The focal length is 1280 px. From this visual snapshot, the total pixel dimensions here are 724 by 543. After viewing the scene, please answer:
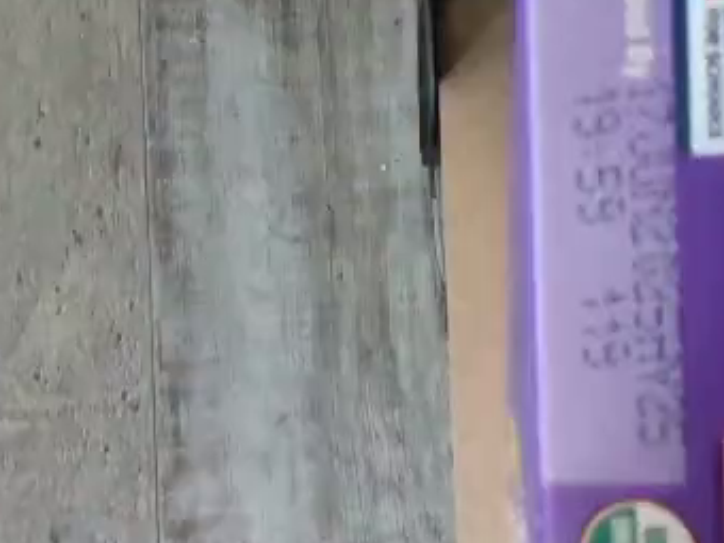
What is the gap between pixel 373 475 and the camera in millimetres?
381

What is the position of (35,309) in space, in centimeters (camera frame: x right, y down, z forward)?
(-9.9, 1.2, 39.1)

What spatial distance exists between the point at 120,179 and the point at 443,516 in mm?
141

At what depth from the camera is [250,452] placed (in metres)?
0.383

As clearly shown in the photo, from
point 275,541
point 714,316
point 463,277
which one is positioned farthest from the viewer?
point 275,541

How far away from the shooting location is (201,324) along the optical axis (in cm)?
38.8

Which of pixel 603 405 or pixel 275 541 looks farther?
pixel 275 541

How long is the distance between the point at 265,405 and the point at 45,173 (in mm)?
98

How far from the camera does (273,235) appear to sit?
390 millimetres

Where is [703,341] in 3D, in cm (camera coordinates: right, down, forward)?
(2.9, 0.6, 10.8)

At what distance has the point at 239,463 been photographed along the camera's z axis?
0.383 meters

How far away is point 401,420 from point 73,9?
6.35 inches

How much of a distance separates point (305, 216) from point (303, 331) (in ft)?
0.115

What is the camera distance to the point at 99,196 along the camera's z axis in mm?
394

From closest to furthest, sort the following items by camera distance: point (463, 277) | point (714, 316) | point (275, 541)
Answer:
point (714, 316), point (463, 277), point (275, 541)

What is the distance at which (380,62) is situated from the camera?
394 millimetres

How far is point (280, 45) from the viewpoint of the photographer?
397 millimetres

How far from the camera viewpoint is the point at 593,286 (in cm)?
11.0

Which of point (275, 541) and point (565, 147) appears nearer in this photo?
point (565, 147)

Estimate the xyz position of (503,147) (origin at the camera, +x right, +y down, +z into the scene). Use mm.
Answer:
(35, -30, 313)

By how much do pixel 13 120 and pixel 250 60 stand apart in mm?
74

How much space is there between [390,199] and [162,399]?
9.1 cm
